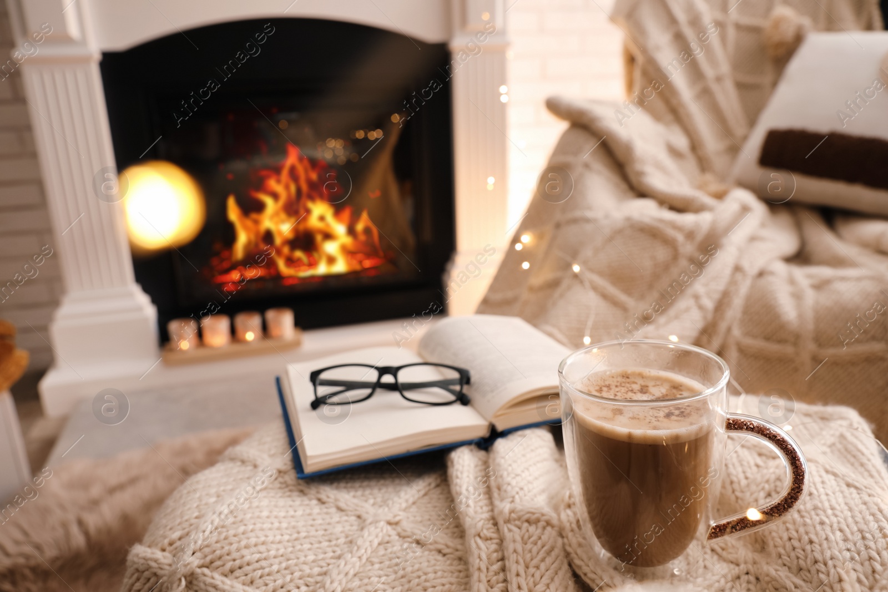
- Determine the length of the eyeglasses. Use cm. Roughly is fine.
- 13cm
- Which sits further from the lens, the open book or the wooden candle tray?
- the wooden candle tray
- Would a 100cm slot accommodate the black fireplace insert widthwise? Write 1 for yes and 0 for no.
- 1
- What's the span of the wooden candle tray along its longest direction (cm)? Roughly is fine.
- 26cm
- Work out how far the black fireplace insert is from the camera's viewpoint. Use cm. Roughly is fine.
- 164cm
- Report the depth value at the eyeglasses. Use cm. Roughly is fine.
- 72cm
